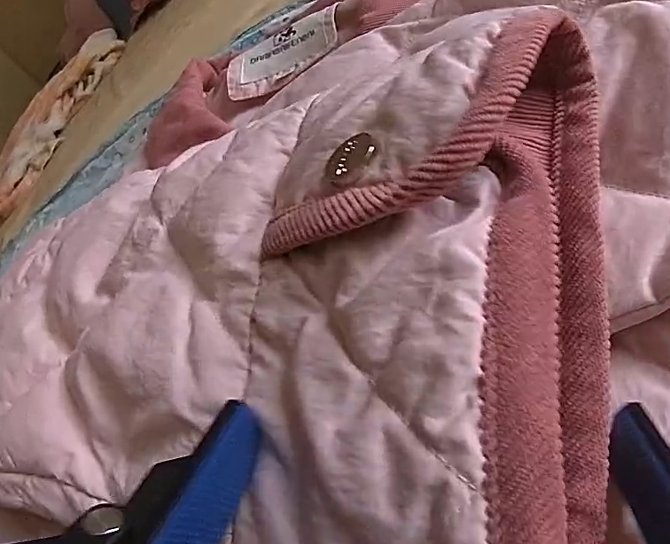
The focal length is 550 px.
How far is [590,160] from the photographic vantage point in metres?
0.105

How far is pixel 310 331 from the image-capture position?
0.356ft

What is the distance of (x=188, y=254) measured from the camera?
15.3 centimetres

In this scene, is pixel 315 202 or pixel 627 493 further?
pixel 315 202

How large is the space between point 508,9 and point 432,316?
14.5cm

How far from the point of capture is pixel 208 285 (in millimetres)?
140

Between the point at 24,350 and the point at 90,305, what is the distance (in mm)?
43

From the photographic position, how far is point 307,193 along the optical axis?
0.418ft

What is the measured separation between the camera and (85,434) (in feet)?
0.518

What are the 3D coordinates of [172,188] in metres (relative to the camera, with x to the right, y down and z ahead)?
(-0.058, -0.029, 0.185)

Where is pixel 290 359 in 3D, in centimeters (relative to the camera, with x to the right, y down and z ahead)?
(-0.9, 1.8, 11.0)

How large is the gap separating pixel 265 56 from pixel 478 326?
0.321 meters

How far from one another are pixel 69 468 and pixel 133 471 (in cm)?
3.5

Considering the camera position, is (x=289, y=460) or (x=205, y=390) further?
(x=205, y=390)

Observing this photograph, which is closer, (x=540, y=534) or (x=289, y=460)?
(x=540, y=534)

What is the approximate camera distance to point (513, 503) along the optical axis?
0.070m

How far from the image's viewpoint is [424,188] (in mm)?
103

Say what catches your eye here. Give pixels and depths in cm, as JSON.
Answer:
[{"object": "corduroy cuff", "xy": [545, 398], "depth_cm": 7.7}]
